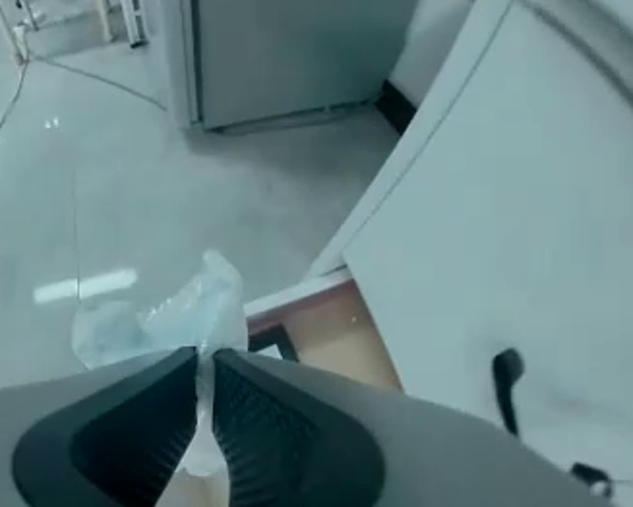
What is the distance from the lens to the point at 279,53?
47.9cm

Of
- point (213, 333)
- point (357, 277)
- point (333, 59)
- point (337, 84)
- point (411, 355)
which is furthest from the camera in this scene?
point (337, 84)

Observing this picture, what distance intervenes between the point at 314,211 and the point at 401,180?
16.59 inches

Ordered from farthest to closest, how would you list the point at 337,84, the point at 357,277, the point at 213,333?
the point at 337,84 → the point at 357,277 → the point at 213,333

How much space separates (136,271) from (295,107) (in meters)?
0.505

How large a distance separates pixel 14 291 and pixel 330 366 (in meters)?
0.519

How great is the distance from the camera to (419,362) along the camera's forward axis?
18.3cm

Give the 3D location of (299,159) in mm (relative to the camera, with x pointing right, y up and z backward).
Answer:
(-32, 203, -624)

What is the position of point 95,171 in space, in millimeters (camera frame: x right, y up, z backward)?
(-444, 164, -464)

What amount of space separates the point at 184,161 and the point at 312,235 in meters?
0.303

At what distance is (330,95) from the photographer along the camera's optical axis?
2.173 ft

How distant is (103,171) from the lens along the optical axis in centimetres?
47.1

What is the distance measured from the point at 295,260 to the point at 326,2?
1.546 feet

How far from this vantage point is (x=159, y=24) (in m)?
0.327

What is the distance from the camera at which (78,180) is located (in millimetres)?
443

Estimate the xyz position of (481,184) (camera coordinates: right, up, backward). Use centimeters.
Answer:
(6.8, 2.6, -11.9)

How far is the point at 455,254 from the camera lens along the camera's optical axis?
142mm

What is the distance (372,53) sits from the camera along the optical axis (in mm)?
605

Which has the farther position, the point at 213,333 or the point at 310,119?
the point at 310,119

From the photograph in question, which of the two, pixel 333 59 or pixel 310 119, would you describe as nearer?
pixel 333 59

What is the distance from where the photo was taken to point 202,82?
1.450 ft

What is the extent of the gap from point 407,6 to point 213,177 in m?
0.566

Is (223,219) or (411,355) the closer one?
(411,355)
